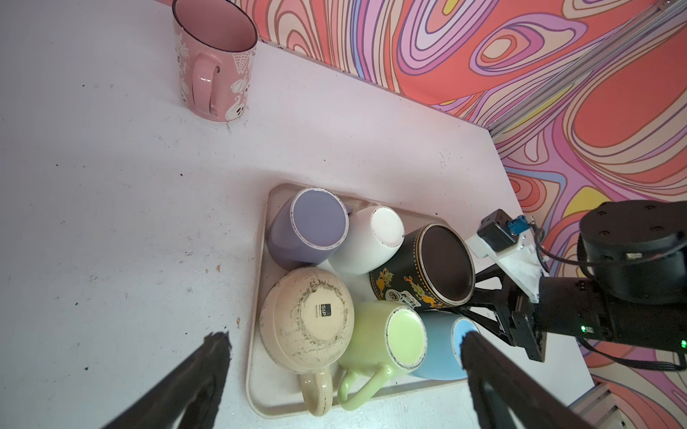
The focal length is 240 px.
Is the purple mug at (308,230) narrower than 3 cm or not? Answer yes or no.
Answer:
no
Which lateral direction should the blue mug at (447,326) be displaced in so that it is horizontally centred in the frame, the camera remaining stationary?
Answer:
left
When the blue mug at (447,326) is moved to the purple mug at (308,230), does it go right or left in the photo?
Answer:
left
To place the black mug at (425,277) at the purple mug at (308,230), which direction across the image would it travel, left or right?
Answer:
left
With the green mug at (385,352) as the fixed target, is the purple mug at (308,230) moved down or up in the image?
Answer:
down
Relative to the green mug at (385,352), how far left/right, up/down and forward/back is the white mug at (370,245), using the camera's directions? I need it in cm.
Answer:
left: 0.9 cm, up: 9.3 cm, forward: 5.4 cm
With the blue mug at (447,326) as the fixed target, is the white mug at (370,245) moved down or up in the image?
Answer:
down
